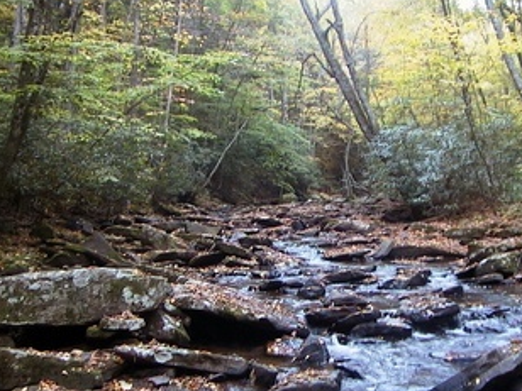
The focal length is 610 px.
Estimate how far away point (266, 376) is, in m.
5.793
